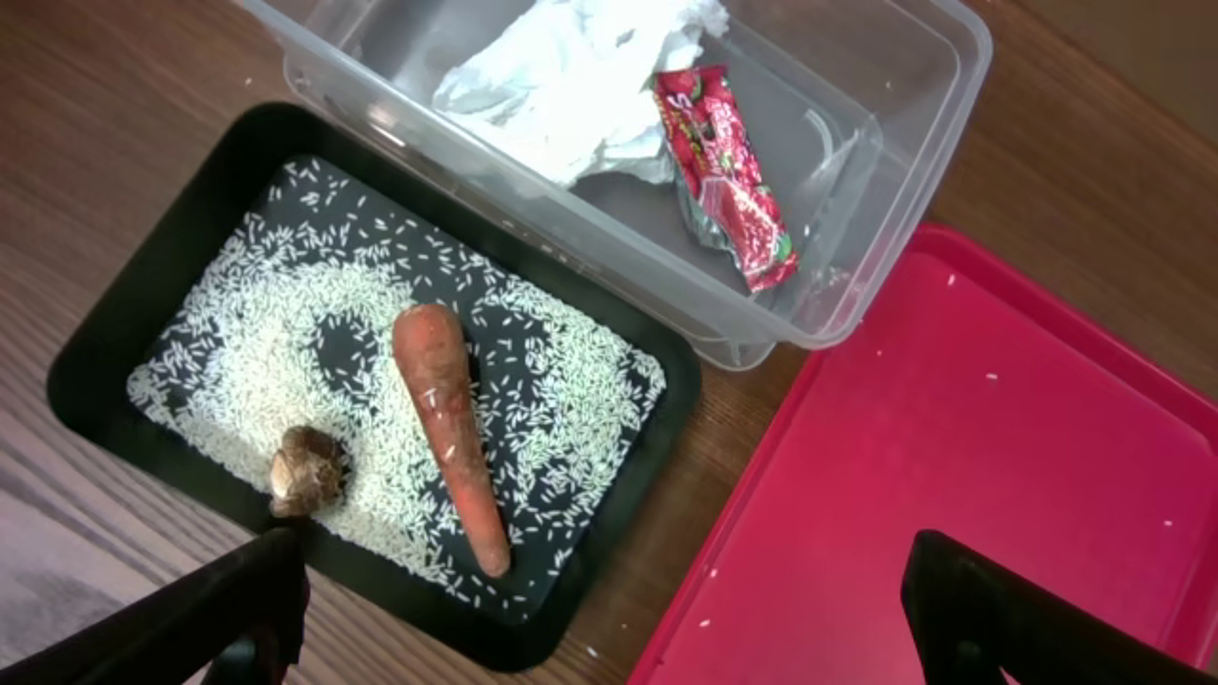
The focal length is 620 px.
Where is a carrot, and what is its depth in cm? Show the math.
Pixel: (429, 343)
Edges: (420, 307), (472, 549)
Size in pixels = sqrt((472 - 420)^2 + (549 - 307)^2) = 248 px
Actual size: about 12.7 cm
Depth = focal length * actual size / size in pixels = 620 * 12.7 / 248 = 31.8 cm
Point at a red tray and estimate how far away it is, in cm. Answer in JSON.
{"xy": [982, 425], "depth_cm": 37.5}
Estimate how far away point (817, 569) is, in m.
0.353
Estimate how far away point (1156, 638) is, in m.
0.376
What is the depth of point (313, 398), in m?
0.328
